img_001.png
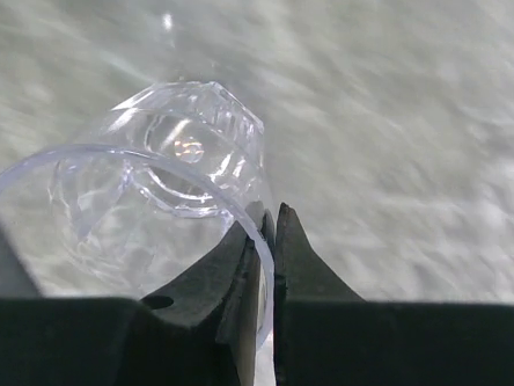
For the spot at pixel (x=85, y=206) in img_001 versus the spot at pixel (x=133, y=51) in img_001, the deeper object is the spot at pixel (x=85, y=206) in img_001.
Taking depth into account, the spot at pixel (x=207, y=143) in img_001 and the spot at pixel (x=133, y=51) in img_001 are 0.05 m apart.
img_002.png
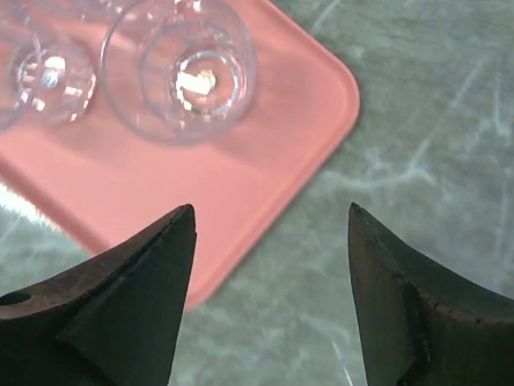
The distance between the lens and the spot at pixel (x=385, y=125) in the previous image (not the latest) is 0.22 m.
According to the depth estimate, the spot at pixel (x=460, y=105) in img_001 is 0.22 m from the camera.
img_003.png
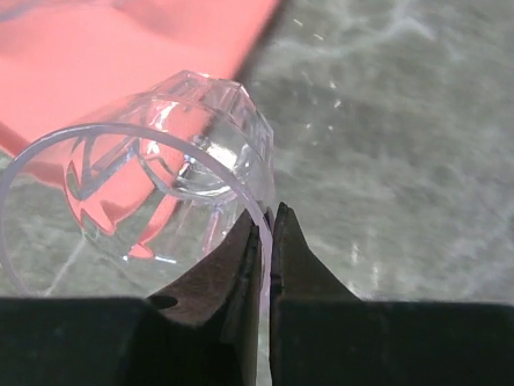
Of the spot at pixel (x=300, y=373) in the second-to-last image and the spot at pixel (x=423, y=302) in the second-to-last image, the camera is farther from the spot at pixel (x=300, y=373) in the second-to-last image.
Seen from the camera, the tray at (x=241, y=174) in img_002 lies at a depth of 0.33 m.
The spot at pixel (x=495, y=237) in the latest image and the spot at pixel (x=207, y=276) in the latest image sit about 0.21 m from each other.
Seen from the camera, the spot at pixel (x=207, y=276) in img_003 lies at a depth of 0.09 m.
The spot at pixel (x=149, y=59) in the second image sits 0.33 m from the camera.
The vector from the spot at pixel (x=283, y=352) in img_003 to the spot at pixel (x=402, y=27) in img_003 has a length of 0.22 m.
